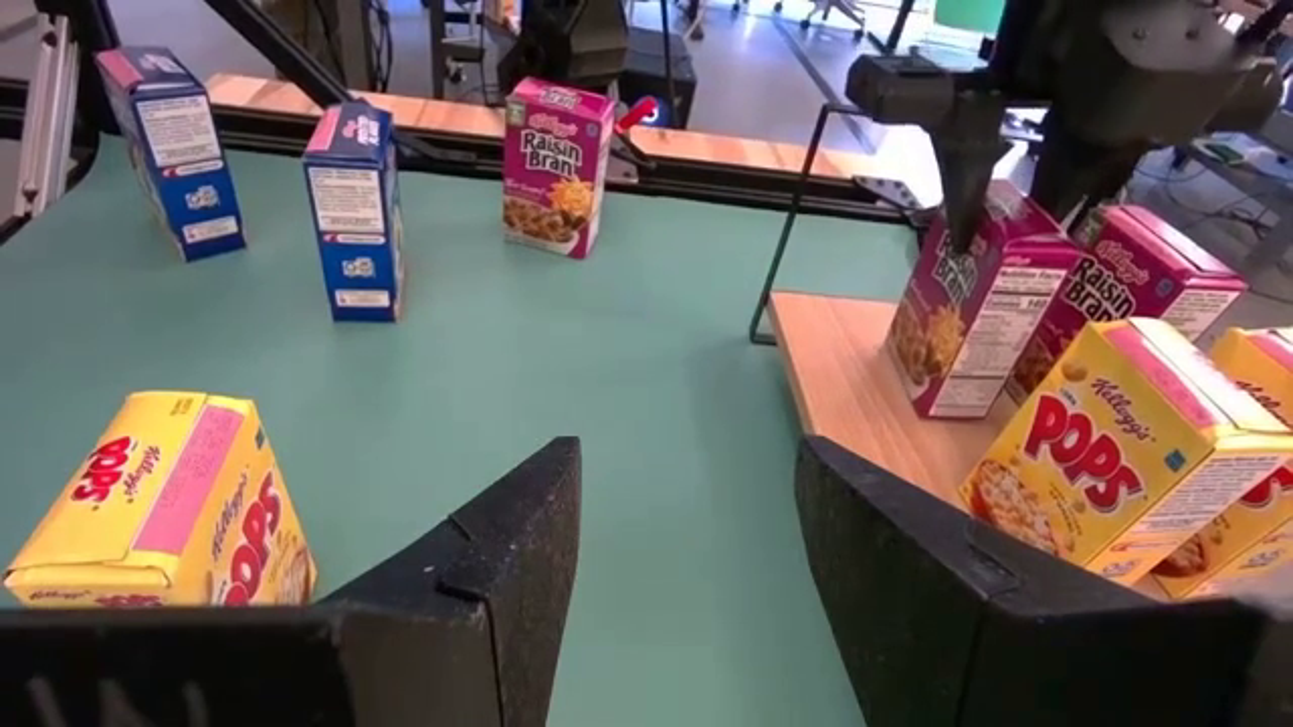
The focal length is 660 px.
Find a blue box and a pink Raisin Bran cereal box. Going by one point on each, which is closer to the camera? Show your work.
Blue box: pixel (158, 101), depth ≈ 40.2 cm
Pink Raisin Bran cereal box: pixel (558, 118), depth ≈ 47.3 cm
Comparison: 40.2 < 47.3
Closer: blue box
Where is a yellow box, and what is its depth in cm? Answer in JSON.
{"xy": [1138, 443], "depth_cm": 25.6}
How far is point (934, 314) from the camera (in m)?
0.384
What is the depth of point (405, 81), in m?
2.518
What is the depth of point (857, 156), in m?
0.759
